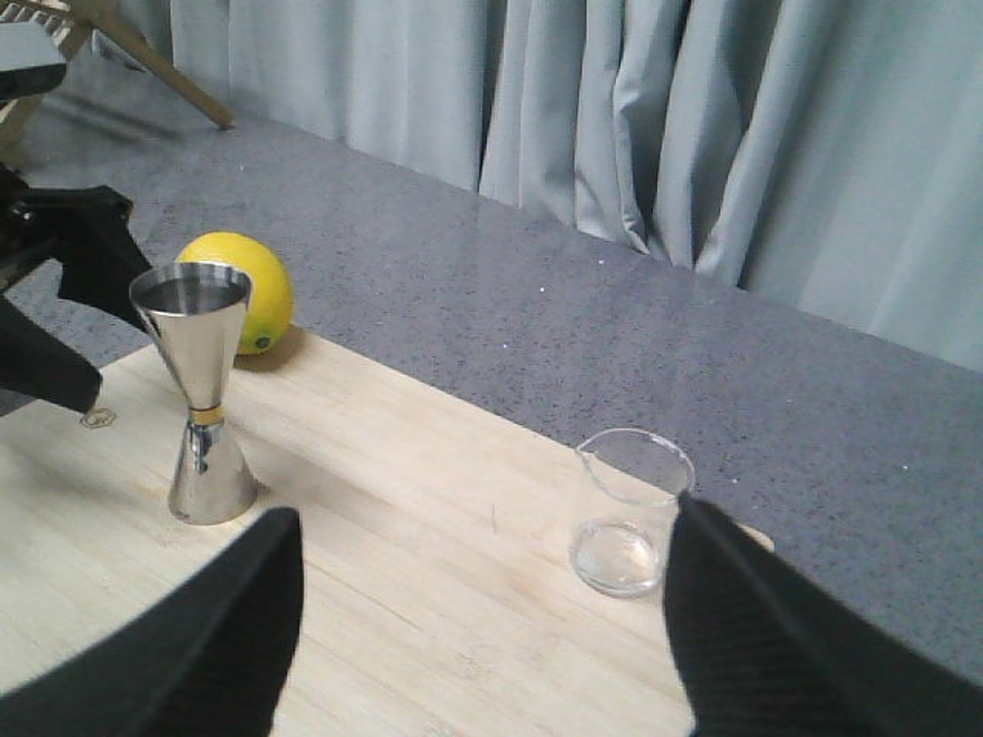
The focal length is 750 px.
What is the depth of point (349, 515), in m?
0.365
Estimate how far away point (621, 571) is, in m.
0.349
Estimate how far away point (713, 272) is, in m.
0.680
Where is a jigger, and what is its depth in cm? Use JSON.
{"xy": [192, 306], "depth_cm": 31.3}
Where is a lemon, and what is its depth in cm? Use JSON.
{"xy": [234, 249], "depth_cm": 45.1}
